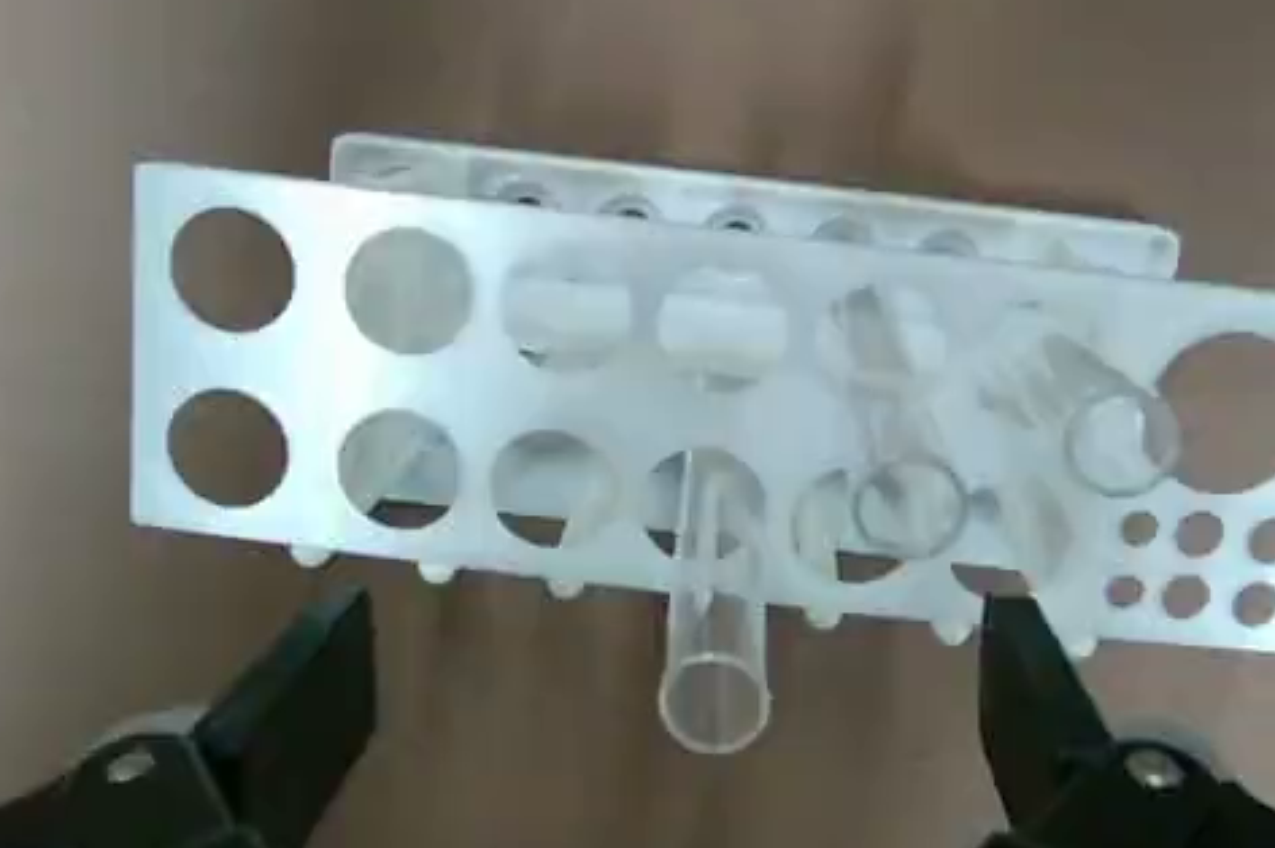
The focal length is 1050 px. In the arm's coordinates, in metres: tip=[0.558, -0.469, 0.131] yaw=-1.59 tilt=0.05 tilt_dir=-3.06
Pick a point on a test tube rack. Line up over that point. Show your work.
Test tube rack: pixel (746, 395)
Going straight down, the gripper lands at: (692, 543)
Gap right in the image ~ 0.010 m
Gap up in the image ~ 0.023 m
Image right, in the arm's axes = (cos(yaw), sin(yaw)) = (cos(-1.59), sin(-1.59)) = (-0.019, -1.000)
Image up, in the arm's axes = (-sin(yaw), cos(yaw)) = (1.000, -0.019)
Move = gap right * image right + gap up * image up = 0.010 * (-0.019, -1.000) + 0.023 * (1.000, -0.019) = (0.023, -0.010) m
Target = tip + move = (0.558, -0.469) + (0.023, -0.010) = (0.581, -0.479) m
Length of the move = sqrt(0.023**2 + (-0.010)**2) = 0.025 m
Lined up to begin with (within 0.02 m)? 0.025 >= 0.02, so no
